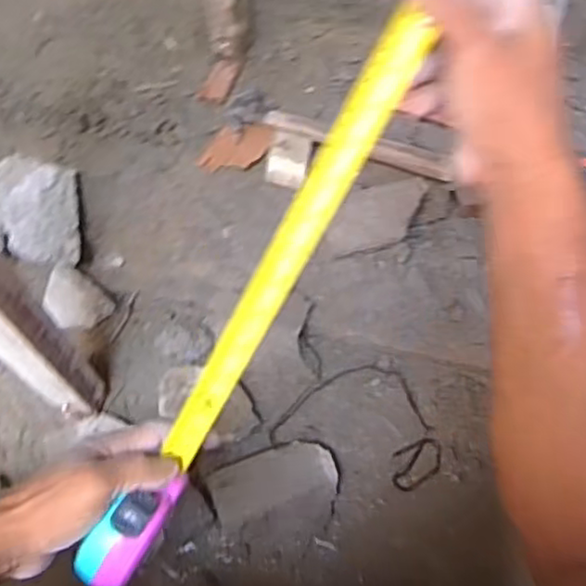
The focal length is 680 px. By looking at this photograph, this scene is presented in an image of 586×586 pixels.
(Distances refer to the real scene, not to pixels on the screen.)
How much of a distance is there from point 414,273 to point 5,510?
557 millimetres

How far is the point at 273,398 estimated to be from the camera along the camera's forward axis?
2.676 feet

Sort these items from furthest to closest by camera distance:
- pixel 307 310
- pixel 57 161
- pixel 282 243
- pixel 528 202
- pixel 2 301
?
pixel 57 161 → pixel 307 310 → pixel 2 301 → pixel 282 243 → pixel 528 202

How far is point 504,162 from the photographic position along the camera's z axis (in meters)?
0.377

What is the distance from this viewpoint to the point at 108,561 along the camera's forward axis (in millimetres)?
452

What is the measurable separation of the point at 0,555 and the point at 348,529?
42.6 cm

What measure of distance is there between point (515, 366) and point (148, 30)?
2.812ft

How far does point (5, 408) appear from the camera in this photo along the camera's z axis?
83.7 cm

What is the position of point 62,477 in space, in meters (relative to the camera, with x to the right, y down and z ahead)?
(-0.146, 0.118, 0.435)

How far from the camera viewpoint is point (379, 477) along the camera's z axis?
2.580ft

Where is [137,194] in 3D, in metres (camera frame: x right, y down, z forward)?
(-0.202, -0.128, 0.892)

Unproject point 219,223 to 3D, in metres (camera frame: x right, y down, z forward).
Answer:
(-0.093, -0.087, 0.864)

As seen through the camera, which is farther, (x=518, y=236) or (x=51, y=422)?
(x=51, y=422)

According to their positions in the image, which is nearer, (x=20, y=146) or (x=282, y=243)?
(x=282, y=243)

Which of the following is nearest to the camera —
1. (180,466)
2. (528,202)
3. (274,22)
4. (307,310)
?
(528,202)

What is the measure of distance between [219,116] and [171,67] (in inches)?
4.85

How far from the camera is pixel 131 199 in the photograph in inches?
35.13

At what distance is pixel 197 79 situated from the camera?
1019mm

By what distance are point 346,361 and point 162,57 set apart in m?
0.536

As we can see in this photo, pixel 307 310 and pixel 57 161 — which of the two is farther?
pixel 57 161

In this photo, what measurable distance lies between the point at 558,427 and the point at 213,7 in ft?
2.462

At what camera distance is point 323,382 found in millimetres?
827

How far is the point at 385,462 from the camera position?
793 mm
